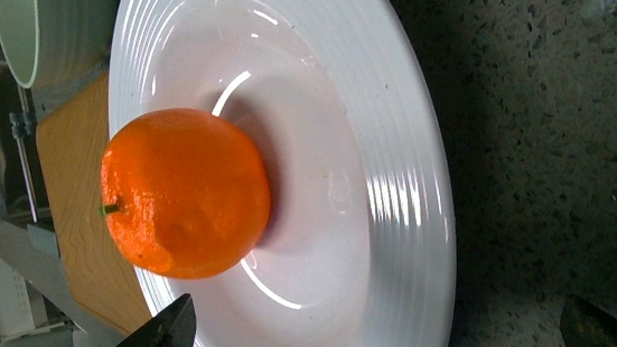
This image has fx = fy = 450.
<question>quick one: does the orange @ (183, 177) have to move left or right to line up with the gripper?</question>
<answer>Right</answer>
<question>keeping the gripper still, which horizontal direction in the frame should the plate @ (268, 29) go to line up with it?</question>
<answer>Right</answer>
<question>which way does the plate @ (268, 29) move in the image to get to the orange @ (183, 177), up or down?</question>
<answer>Down</answer>
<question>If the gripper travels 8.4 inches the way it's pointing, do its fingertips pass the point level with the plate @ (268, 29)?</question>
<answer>Yes</answer>
